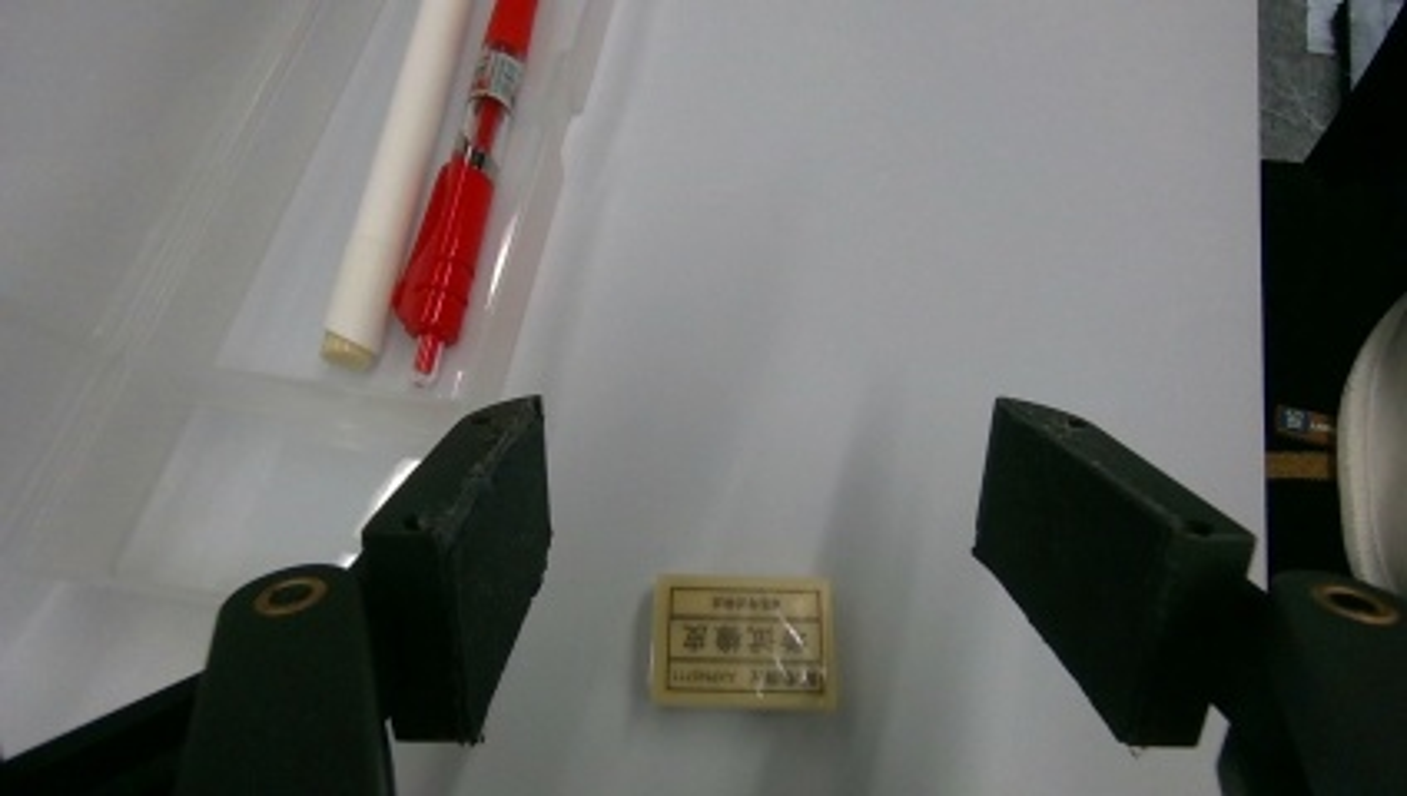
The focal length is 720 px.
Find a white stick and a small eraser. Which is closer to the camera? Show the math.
White stick: at (360, 306), depth: about 15.9 cm
Small eraser: at (744, 628), depth: about 12.7 cm
Comparison: 12.7 < 15.9
Closer to the camera: small eraser
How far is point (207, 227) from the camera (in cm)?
18.0
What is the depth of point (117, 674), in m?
0.138
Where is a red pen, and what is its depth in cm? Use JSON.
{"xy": [433, 290], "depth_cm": 16.2}
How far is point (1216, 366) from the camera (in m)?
0.162
